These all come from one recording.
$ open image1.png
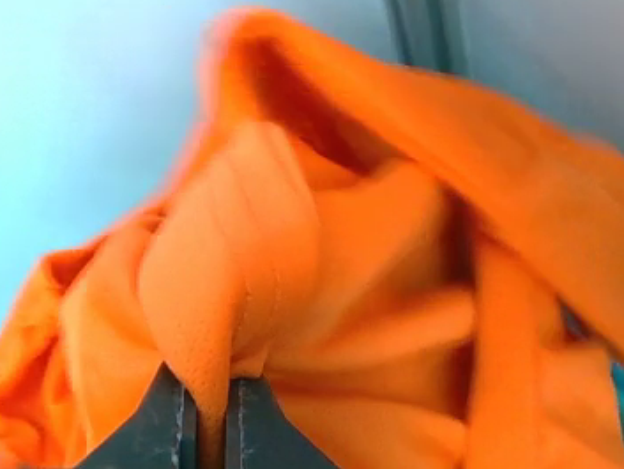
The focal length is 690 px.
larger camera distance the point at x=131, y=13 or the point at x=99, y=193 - The point at x=99, y=193.
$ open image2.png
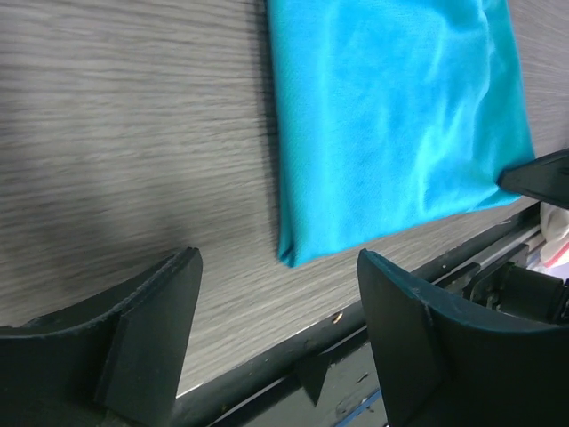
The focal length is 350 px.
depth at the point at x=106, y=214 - 12.6 cm.
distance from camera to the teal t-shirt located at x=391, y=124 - 19.9 cm.
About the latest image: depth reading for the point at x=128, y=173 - 12.8 cm.
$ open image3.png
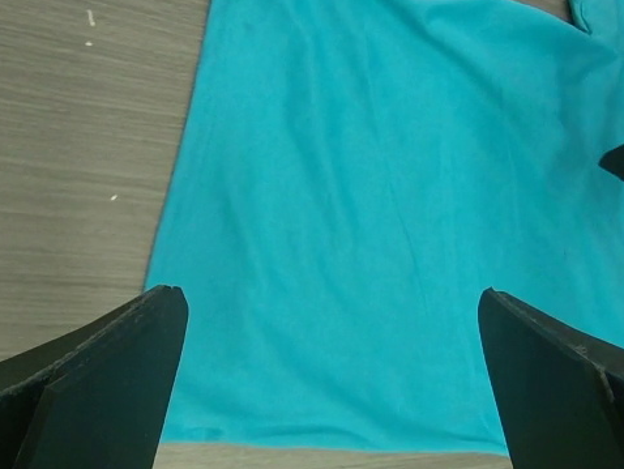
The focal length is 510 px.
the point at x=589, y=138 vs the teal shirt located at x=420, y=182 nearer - The teal shirt located at x=420, y=182.
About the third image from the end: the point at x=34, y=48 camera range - 30.1 cm.
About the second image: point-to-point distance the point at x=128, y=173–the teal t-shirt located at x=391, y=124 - 14.2 cm.
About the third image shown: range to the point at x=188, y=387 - 33.3 cm.
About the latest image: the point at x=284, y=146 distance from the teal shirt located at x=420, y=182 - 11.8 cm.
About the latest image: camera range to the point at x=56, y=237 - 31.8 cm.
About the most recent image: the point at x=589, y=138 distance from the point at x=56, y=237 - 47.2 cm.
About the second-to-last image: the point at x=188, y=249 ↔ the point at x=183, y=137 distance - 4.5 cm.
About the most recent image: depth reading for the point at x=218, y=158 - 35.8 cm.
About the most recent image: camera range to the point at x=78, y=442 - 8.9 cm.
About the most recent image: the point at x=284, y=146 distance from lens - 37.5 cm.
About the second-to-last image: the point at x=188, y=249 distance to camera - 13.9 cm.
